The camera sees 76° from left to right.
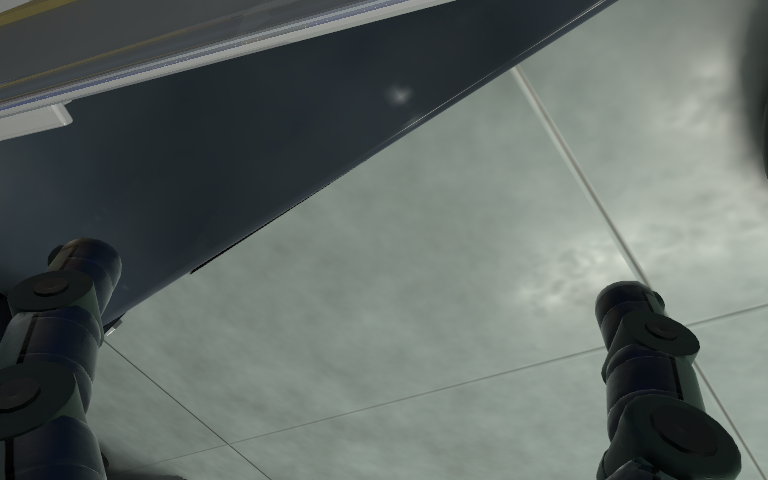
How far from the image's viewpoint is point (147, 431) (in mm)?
1510

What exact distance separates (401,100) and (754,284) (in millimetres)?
761

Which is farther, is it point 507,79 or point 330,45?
point 507,79

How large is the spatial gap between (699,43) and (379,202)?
45.5cm

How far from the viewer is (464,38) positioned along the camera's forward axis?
0.120 meters

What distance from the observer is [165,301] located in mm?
1088

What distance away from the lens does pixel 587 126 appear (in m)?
0.622

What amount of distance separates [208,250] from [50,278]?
118 mm

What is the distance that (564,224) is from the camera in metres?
0.711

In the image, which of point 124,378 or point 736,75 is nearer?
point 736,75

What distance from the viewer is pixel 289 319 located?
3.305 ft

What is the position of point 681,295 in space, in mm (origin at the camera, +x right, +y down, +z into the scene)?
(442, 82, 727)

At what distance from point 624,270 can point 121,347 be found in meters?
1.184

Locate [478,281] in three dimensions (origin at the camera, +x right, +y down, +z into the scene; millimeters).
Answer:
(158, 69, 815)

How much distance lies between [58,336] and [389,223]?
73.5 centimetres

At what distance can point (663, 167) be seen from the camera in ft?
2.053

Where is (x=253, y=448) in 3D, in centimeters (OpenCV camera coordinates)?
(-36.9, 59.0, 138.4)

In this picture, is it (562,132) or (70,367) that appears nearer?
(70,367)

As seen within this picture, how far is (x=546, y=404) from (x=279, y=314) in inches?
21.97

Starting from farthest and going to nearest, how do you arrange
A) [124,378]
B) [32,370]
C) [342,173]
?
[124,378], [342,173], [32,370]

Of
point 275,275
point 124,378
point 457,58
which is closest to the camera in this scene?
point 457,58

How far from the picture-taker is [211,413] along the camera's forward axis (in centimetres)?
133.2

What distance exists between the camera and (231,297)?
101.7 centimetres
